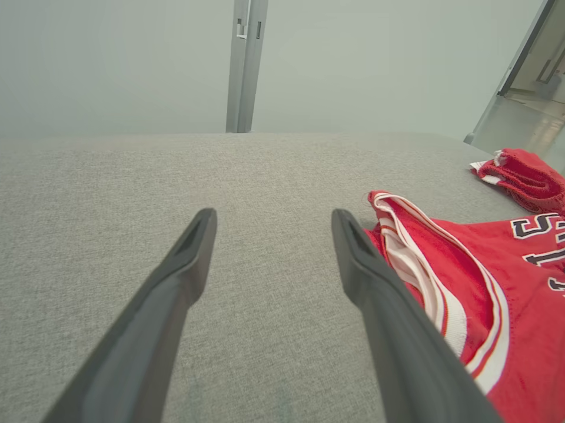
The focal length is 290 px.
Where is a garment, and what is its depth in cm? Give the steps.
Position in the image: (545, 192)
Edge pixels: (526, 208), (552, 169)
Size in the image = √((552 - 526)² + (208 - 169)²) = 47 px
Real size ≈ 6.4 cm
Depth = focal length × real size / size in the image = 290 × 6.4 / 47 = 39.5 cm
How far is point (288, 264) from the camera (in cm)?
22.7
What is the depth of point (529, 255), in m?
0.254
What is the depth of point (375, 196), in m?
0.265
